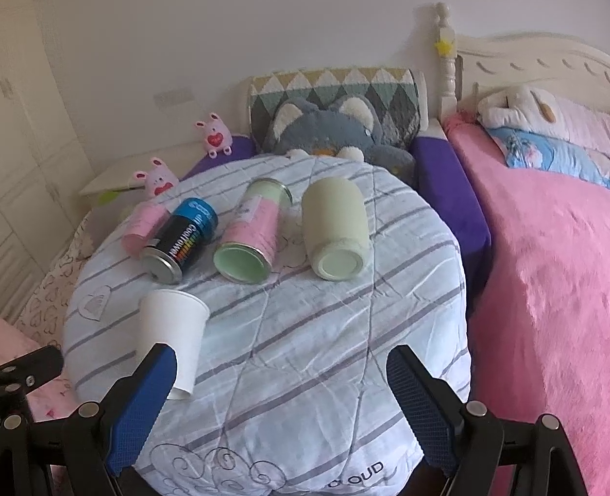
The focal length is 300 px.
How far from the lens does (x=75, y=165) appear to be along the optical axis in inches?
63.89

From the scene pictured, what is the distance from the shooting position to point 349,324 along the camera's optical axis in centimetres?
28.1

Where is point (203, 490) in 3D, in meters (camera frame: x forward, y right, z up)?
(0.201, -0.091, -0.227)

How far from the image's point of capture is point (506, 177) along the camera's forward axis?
731mm

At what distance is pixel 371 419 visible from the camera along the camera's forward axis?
8.26 inches

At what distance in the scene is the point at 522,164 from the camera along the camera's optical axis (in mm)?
763

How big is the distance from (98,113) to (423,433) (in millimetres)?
2164

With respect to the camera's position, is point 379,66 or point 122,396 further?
point 379,66

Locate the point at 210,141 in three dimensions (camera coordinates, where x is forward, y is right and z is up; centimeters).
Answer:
(101.4, -33.8, 39.7)

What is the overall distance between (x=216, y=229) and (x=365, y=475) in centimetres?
37.2

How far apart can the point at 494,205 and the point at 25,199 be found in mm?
2306

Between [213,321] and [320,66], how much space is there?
1208mm

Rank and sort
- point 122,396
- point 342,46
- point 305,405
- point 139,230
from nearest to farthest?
point 122,396, point 305,405, point 139,230, point 342,46

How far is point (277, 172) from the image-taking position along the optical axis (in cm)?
54.3

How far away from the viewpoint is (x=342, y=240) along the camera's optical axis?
29.2cm

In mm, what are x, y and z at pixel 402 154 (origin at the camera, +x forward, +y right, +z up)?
(895, 316, 300)

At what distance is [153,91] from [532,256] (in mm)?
1776

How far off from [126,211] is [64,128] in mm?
1172

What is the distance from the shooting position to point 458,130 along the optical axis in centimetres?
100.1

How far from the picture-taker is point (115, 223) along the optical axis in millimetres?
1135

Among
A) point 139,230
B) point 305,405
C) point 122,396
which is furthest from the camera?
point 139,230

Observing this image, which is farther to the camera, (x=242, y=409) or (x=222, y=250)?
(x=222, y=250)

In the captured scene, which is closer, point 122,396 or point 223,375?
point 122,396
